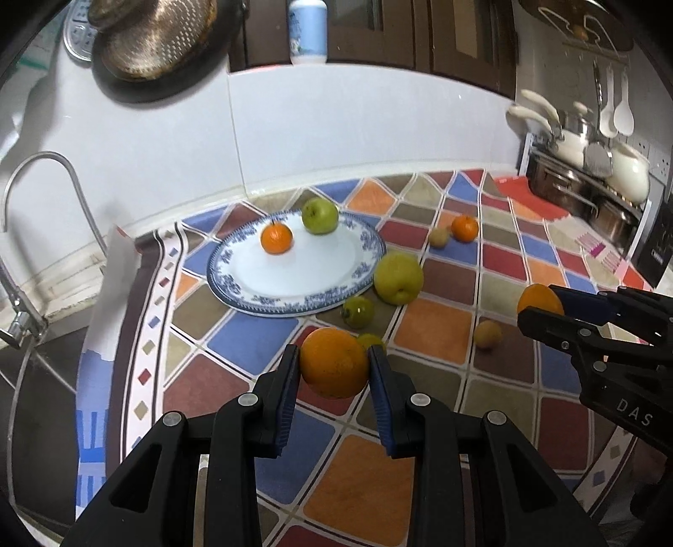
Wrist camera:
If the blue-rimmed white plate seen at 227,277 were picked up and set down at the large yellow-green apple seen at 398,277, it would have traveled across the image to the right.
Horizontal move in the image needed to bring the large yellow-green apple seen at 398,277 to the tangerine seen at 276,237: left.
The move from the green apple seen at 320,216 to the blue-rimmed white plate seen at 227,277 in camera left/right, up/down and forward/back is 105mm to the left, 81mm down and 47mm back.
